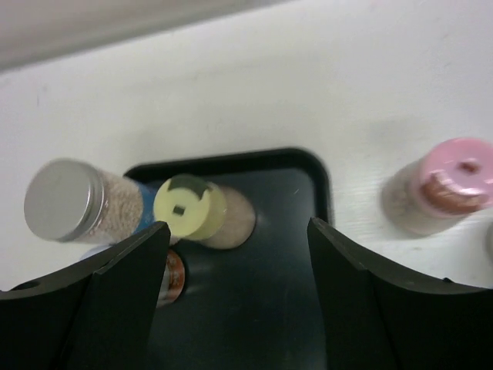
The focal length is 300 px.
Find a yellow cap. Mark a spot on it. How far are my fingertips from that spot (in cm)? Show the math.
Where the fingertips would meet: pixel (237, 227), depth ≈ 14.9 cm
Yellow cap: pixel (190, 206), depth ≈ 22.3 cm
Ahead = object depth − fingertip depth = 22.3 − 14.9 = 7.4 cm
Right of the fingertips ≈ -3.7 cm
Down from the fingertips ≈ -0.5 cm
Straight-line distance = √(ahead² + right² + down²) = √(7.4² + (-3.7)² + (-0.5)²) = 8.3 cm
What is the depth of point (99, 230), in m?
0.217
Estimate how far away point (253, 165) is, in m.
0.322
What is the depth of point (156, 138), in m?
0.373
